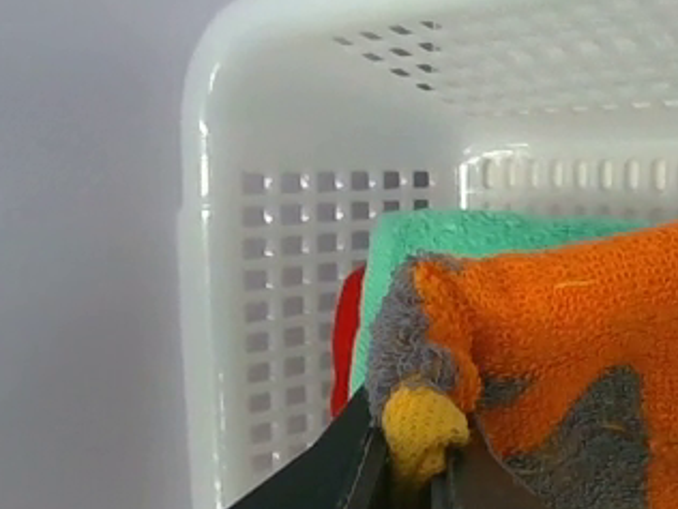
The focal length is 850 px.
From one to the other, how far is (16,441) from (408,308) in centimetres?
15.7

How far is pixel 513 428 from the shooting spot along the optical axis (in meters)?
0.163

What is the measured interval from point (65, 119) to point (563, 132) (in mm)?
160

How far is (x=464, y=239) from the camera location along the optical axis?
22.2 cm

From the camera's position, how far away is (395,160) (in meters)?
0.301

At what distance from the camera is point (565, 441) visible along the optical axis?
0.167 m

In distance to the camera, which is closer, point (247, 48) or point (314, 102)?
point (247, 48)

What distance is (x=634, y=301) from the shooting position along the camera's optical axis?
15.9 centimetres

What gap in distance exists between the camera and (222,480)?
277 mm

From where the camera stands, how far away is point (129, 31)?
0.265m

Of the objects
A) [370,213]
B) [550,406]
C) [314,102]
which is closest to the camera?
[550,406]

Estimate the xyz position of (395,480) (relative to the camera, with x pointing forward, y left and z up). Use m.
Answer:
(0.103, -0.007, -0.028)

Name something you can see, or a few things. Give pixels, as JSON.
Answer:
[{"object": "white mesh plastic basket", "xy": [301, 61]}]

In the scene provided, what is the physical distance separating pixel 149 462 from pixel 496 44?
173 mm

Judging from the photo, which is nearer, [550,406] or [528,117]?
[550,406]

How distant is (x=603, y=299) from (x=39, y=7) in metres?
0.173

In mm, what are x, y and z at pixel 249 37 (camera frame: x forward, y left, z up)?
(247, 24, 61)

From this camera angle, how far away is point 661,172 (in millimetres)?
277
